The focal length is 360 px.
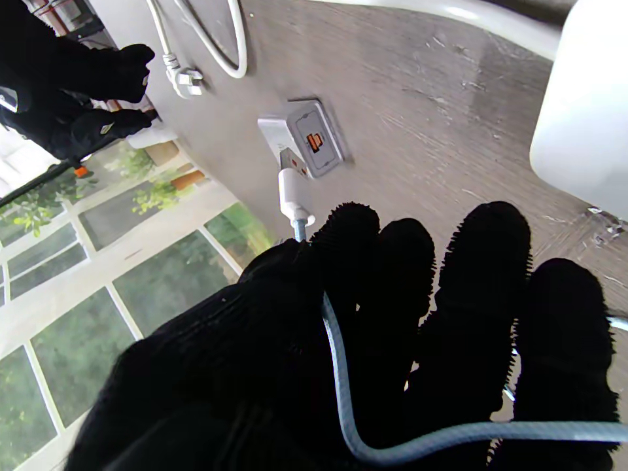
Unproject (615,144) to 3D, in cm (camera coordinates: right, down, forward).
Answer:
(6.7, -2.0, 7.6)

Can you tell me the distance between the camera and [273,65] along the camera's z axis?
257 mm

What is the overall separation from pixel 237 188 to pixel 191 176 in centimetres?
18.2

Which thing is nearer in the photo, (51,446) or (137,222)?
(51,446)

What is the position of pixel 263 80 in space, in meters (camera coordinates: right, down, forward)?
(-0.038, -0.120, 0.285)

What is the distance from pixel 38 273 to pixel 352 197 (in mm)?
701

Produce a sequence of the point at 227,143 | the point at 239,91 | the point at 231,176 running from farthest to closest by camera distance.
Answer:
1. the point at 231,176
2. the point at 227,143
3. the point at 239,91

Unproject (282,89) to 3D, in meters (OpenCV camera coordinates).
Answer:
(-0.023, -0.107, 0.268)

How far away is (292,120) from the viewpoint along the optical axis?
0.230 meters

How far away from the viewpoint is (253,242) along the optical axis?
68.4 cm

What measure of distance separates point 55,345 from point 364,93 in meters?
0.680

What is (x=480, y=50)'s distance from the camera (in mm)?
120

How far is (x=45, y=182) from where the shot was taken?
32.56 inches

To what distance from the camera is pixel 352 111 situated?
8.14 inches

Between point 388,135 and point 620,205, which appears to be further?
point 388,135

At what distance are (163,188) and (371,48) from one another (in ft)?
2.334

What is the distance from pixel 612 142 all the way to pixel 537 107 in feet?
0.144

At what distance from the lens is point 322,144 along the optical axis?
241mm

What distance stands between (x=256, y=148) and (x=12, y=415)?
56.9 cm

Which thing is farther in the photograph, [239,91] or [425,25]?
[239,91]

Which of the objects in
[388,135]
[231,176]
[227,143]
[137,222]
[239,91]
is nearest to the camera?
[388,135]

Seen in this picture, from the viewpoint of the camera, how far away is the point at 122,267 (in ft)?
2.248

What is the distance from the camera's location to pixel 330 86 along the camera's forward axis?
0.211m
